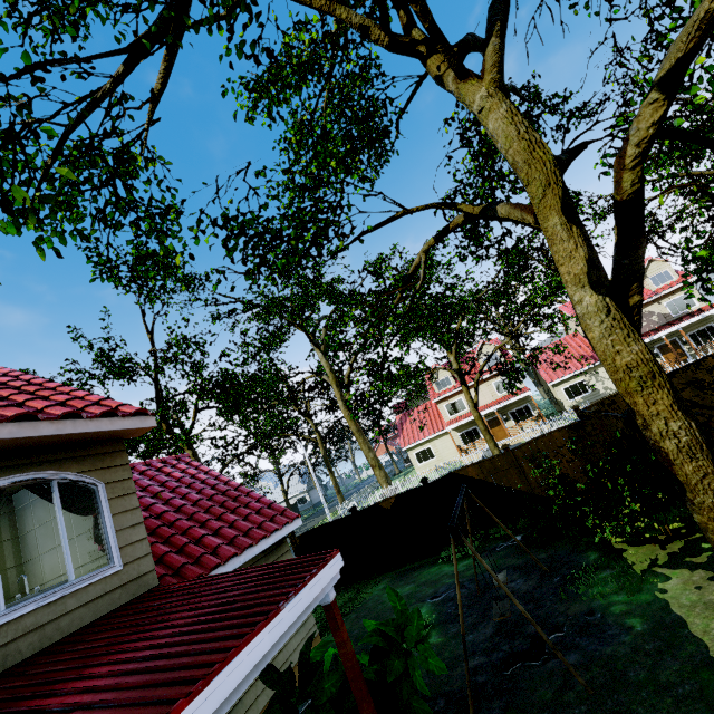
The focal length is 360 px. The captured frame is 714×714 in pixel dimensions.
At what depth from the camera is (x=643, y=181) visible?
3.18 metres

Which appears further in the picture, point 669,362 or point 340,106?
point 669,362

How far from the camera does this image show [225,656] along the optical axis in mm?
2738

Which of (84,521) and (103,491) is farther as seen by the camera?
(84,521)

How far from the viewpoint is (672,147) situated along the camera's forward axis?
466cm

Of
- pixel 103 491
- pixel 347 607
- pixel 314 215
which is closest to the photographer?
pixel 314 215

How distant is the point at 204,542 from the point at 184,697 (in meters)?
6.35

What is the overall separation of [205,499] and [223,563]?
2.73m

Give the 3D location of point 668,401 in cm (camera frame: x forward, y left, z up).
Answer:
(302, -264, -37)

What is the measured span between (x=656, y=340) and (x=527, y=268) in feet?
87.8

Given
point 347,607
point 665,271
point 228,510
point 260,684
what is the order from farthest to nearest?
point 665,271, point 347,607, point 228,510, point 260,684

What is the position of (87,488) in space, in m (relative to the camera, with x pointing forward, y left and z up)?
(5.63, 4.25, -2.07)

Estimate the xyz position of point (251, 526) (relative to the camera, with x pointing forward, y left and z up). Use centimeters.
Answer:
(913, 270, -432)

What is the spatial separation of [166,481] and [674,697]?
10894mm

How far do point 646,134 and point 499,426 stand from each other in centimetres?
3307

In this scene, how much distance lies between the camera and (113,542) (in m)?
5.36

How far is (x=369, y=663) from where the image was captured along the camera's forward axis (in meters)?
4.59

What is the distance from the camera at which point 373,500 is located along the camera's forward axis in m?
35.2

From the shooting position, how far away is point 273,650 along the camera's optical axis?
3219mm

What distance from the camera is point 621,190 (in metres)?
3.20

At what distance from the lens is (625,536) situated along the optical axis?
7.34m

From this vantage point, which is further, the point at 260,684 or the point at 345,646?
the point at 260,684

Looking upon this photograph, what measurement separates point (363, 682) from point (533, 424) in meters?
32.1
